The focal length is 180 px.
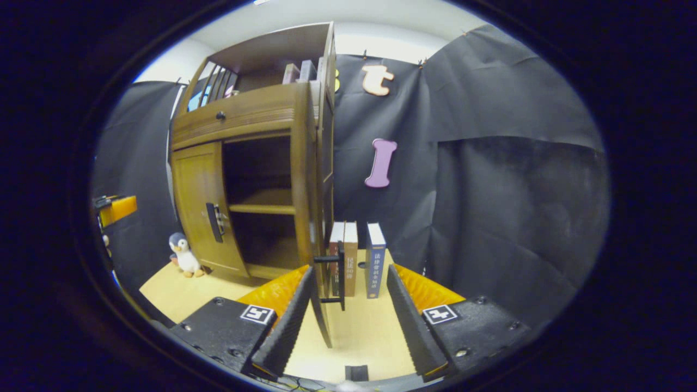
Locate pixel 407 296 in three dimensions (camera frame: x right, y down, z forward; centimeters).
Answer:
(3.5, 6.7, 8.7)

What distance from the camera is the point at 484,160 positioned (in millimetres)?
526

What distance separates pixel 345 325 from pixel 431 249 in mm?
826

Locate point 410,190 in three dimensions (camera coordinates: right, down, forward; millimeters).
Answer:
(367, -62, 998)

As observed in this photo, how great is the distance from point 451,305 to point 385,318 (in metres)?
0.519

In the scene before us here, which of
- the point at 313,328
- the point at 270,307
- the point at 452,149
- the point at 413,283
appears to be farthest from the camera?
the point at 452,149

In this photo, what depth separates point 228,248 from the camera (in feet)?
1.499

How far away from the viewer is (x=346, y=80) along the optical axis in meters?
0.799

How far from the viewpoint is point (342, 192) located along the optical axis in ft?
3.221

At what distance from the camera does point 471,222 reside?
0.637 m

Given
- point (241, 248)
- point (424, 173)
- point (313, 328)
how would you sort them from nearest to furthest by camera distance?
point (313, 328)
point (241, 248)
point (424, 173)

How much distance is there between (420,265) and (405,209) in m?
0.495

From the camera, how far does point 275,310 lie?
72 millimetres

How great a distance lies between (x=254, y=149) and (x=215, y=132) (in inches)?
14.39

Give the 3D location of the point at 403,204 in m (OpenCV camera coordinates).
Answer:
(0.328, 0.035, 1.021)

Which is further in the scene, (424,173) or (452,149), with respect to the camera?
(424,173)

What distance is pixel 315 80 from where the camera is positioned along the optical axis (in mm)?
337

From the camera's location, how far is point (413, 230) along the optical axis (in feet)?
3.419

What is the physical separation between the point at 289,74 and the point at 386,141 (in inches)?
25.56

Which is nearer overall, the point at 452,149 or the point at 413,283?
the point at 413,283

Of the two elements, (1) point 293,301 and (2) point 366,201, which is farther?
(2) point 366,201

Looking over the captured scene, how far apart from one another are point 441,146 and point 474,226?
0.546 m

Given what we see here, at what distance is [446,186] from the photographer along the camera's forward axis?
853 millimetres
